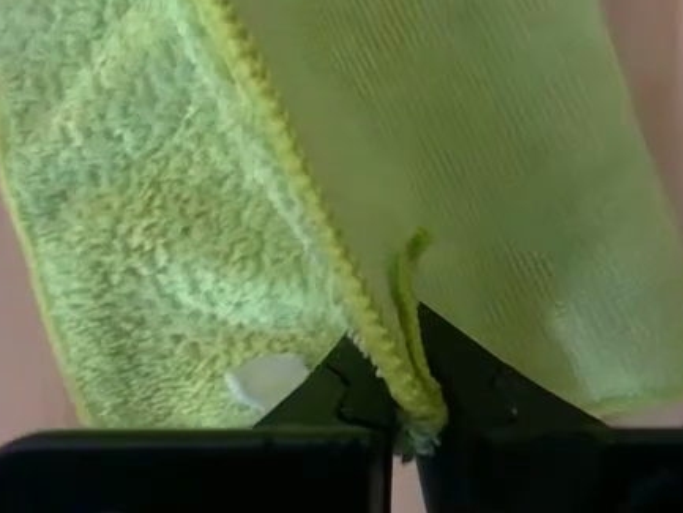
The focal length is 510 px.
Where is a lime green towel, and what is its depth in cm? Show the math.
Position in the image: (428, 51)
Edge pixels: (3, 191), (658, 191)
Size in pixels = 658 - 3 = 655 px
Actual size ≈ 17.6 cm
Depth = focal length × actual size / size in pixels = 510 × 17.6 / 655 = 13.7 cm
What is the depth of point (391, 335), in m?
0.09
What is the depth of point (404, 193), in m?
0.13
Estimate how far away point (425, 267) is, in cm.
13.1
